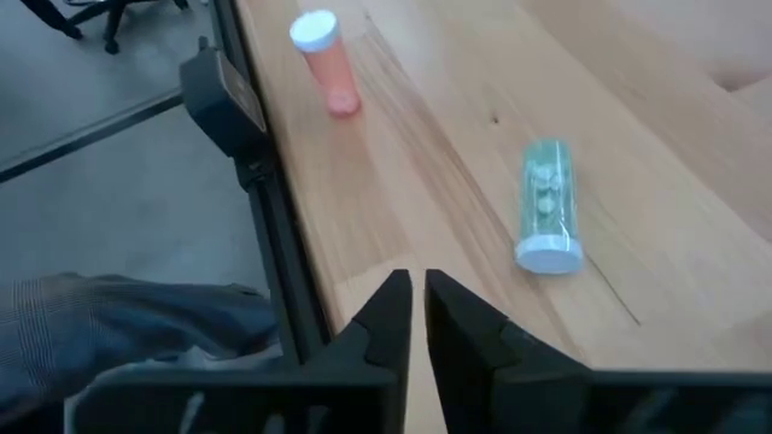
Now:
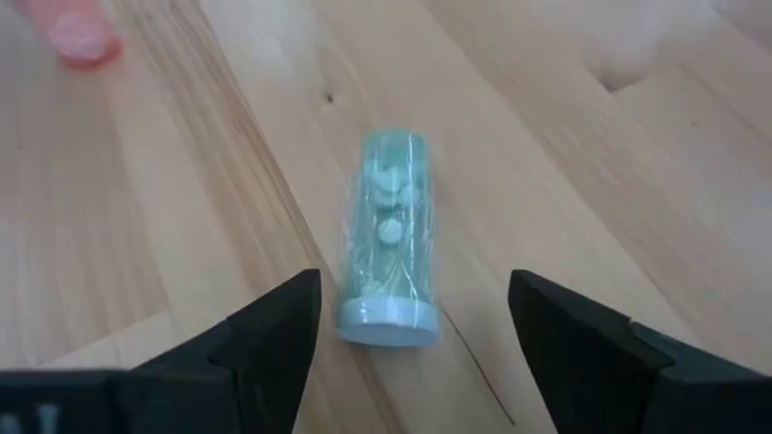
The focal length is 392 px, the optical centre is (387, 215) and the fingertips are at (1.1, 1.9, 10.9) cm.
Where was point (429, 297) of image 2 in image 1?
[576, 238]
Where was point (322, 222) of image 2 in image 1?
[501, 204]
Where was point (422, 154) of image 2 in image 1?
[566, 154]
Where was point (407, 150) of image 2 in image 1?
[555, 152]
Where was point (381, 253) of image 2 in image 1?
[541, 219]
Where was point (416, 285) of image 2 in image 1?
[567, 229]
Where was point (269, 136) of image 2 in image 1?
[458, 149]
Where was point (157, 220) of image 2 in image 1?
[398, 201]
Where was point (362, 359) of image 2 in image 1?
[535, 286]
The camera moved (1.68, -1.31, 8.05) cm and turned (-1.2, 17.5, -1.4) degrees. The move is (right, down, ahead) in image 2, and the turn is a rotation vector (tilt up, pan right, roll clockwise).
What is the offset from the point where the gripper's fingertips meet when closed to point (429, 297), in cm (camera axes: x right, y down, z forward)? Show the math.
Same point in image 1: (576, 238)
Lens distortion: small
Corrected for the turn = (576, 238) rotated by (1.2, -17.5, 1.4) degrees = (443, 231)
Disparity in y = 231 − 297 = -66 px
Pixels from centre = 231 − 215 = 16 px
Depth = (focal length × move down − pixels from centre × move ahead) / disparity = (392 × (-1.31) − 16 × 8.05) / (-66) = (-513.52 − 128.8) / (-66) = -642.32 / (-66) = 9.7 cm
Right of the camera = (x − centre x) × depth / focal length = (429 − 387) × 9.7 / 392 = 1.0 cm
Down from the camera = (y − centre y) × depth / focal length = (297 − 215) × 9.7 / 392 = 2.0 cm
Offset = (right, down, depth) − fingertips = (1.0, 2.0, 9.7) − (1.1, 1.9, 10.9) = (-0.1, 0.1, -1.2) cm
Would closing now pinch that exact spot? yes
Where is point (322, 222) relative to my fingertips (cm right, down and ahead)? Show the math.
Same point in image 1: (501, 204)
Lens distortion: small
Corrected for the turn = (501, 204) rotated by (1.2, -17.5, 1.4) degrees = (379, 198)
Disparity in x = 379 − 322 = 57 px
Pixels from centre = 379 − 387 = -8 px
Depth = (focal length × move right − pixels from centre × move ahead) / disparity = (392 × 1.68 − (-8) × 8.05) / 57 = (658.56 − (-64.4)) / 57 = 722.96 / 57 = 12.7 cm
Right of the camera = (x − centre x) × depth / focal length = (322 − 387) × 12.7 / 392 = -2.1 cm
Down from the camera = (y − centre y) × depth / focal length = (222 − 215) × 12.7 / 392 = 0.2 cm
Offset = (right, down, depth) − fingertips = (-2.1, 0.2, 12.7) − (1.1, 1.9, 10.9) = (-3.2, -1.7, 1.8) cm
Would closing now pinch that exact spot? no
